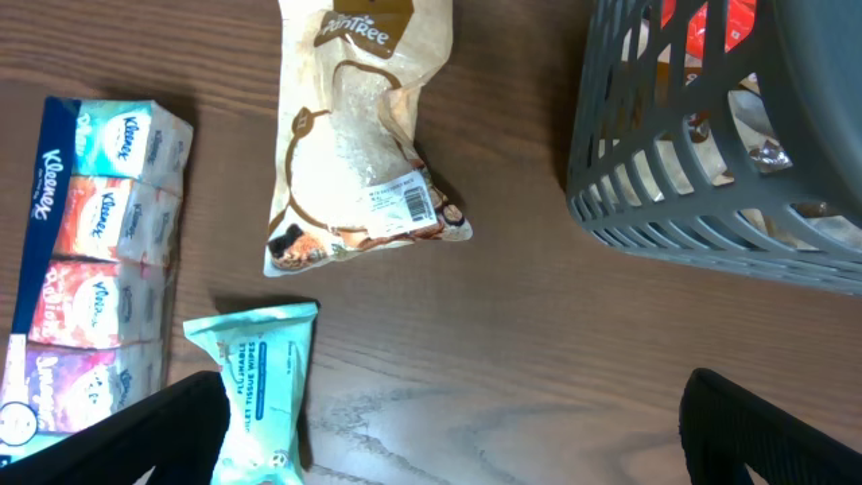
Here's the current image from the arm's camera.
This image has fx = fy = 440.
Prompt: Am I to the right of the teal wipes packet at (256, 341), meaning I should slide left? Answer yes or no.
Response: yes

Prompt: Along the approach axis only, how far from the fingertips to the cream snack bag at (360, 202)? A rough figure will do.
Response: 22 centimetres in the pointing direction.

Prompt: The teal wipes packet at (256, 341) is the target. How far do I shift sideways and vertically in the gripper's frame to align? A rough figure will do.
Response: Shift 12 centimetres left and 12 centimetres down.

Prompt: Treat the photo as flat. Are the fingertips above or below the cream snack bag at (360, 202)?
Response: The fingertips appear below the cream snack bag at (360, 202) in the photo.

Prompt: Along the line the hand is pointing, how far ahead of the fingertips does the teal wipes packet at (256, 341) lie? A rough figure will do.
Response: 16 centimetres more.

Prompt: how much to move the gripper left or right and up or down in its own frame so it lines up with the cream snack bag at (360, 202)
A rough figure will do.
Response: It's 5 centimetres left and 4 centimetres down in the gripper's frame.

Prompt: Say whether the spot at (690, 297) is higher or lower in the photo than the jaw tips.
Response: The spot at (690, 297) is higher in the photo.

